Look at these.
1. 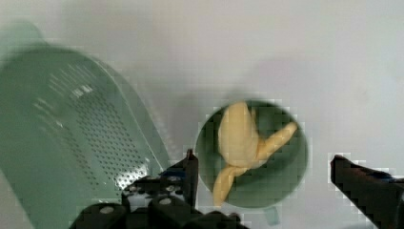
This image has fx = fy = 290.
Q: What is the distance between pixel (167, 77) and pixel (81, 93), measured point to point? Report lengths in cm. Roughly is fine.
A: 10
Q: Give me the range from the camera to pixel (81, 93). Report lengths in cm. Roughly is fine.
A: 35
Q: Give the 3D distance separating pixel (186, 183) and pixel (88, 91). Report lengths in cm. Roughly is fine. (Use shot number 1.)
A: 27
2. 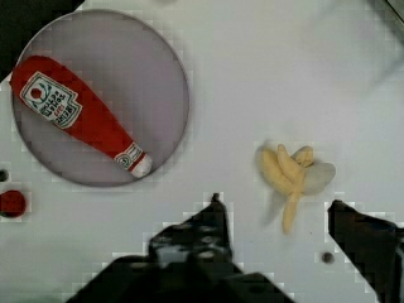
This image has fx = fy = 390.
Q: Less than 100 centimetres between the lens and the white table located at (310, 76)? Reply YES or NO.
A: YES.
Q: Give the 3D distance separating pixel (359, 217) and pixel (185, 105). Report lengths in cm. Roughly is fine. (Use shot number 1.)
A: 25
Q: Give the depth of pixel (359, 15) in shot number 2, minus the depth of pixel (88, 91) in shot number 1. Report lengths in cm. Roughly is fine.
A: 23
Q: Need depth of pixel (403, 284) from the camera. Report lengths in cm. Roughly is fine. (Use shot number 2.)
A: 12
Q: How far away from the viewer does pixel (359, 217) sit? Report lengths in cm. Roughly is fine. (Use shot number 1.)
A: 35
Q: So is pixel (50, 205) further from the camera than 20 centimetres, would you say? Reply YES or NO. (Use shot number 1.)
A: YES.
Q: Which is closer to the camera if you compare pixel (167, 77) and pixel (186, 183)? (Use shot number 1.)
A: pixel (186, 183)
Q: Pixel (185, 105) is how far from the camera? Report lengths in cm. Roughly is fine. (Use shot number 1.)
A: 37
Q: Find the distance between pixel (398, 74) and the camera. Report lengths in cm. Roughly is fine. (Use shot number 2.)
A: 58
